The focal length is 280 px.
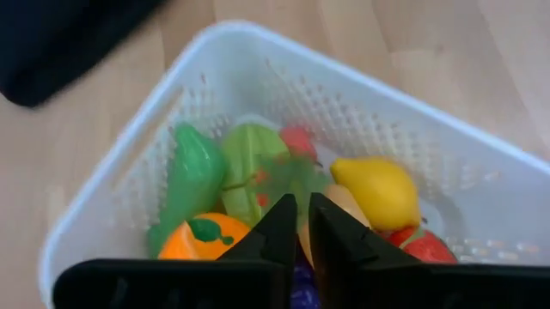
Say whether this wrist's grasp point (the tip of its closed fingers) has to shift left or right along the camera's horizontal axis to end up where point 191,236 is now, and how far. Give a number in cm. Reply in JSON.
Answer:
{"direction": "left", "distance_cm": 5.0}

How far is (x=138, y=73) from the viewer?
0.741ft

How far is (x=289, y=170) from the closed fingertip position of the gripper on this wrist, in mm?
57

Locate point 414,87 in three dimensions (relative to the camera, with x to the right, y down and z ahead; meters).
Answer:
(0.111, -0.056, 0.224)

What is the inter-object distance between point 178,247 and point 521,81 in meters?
0.285

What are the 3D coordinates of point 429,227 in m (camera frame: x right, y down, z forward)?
(0.104, 0.048, 0.189)

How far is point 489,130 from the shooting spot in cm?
21.4

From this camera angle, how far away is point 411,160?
159mm

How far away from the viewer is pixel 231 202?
159 mm

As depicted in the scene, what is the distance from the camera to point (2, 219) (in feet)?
0.635

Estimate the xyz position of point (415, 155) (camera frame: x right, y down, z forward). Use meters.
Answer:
(0.076, -0.001, 0.153)

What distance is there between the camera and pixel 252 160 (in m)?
0.162

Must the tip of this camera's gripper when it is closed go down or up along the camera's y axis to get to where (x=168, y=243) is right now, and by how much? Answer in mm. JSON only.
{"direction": "down", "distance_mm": 21}

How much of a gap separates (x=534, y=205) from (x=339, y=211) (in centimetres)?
11.2

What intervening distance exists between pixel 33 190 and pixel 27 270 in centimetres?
5.5

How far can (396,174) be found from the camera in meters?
0.163

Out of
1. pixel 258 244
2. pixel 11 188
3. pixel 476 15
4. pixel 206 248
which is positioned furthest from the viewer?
pixel 476 15

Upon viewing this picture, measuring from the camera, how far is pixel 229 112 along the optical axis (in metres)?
0.188

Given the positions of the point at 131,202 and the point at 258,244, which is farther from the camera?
the point at 131,202

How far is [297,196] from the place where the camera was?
0.156 metres

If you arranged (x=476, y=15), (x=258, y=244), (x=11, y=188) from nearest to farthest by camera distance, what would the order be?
(x=258, y=244)
(x=11, y=188)
(x=476, y=15)

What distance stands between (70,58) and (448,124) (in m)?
0.267

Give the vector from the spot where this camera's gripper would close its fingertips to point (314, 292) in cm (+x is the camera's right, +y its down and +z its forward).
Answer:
(0.8, 4.8, 2.9)

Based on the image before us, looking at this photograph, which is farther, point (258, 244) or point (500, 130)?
point (500, 130)

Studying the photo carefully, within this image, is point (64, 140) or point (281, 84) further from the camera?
point (64, 140)
